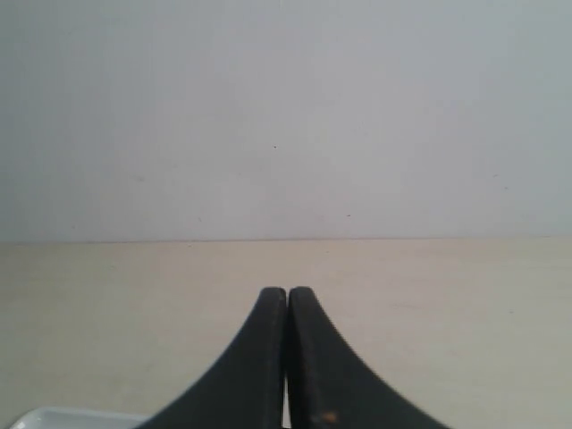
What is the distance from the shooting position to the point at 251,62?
1.789ft

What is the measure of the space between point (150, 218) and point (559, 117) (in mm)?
593

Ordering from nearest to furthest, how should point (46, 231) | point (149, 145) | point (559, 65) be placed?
point (559, 65) < point (149, 145) < point (46, 231)

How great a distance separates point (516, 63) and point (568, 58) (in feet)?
0.156

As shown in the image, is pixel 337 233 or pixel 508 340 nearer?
pixel 508 340

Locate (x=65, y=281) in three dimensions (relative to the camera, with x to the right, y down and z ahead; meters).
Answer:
(-0.347, 0.133, 0.703)

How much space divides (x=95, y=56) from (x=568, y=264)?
66.0 centimetres

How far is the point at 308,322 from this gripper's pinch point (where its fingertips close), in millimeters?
26

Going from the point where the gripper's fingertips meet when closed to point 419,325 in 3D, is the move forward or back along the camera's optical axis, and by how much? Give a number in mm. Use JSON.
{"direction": "forward", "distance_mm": 379}

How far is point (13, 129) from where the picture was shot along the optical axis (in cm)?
70.0

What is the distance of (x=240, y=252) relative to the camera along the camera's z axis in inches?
26.82

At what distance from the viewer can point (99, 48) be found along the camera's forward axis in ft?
1.943

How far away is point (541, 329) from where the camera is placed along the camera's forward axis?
46.6 centimetres

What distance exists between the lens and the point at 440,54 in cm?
48.2

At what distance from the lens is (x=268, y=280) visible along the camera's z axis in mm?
614

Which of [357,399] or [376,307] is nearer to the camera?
[357,399]

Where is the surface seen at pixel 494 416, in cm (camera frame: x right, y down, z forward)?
(18.8, 19.7, 39.8)

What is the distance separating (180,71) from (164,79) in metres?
0.029

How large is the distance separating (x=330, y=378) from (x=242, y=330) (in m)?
0.024

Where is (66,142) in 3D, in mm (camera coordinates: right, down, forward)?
(-339, -84, 691)

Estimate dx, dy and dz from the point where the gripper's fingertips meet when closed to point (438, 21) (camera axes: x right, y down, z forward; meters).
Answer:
(0.158, -0.216, 0.341)

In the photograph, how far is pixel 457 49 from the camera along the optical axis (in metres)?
0.474

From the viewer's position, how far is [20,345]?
1.944ft

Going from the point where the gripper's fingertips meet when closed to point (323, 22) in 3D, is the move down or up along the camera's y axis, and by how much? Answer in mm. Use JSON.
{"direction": "up", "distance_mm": 229}

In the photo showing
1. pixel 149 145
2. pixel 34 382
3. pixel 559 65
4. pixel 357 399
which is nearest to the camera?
pixel 357 399

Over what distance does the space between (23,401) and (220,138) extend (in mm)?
395

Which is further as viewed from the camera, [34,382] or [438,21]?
[34,382]
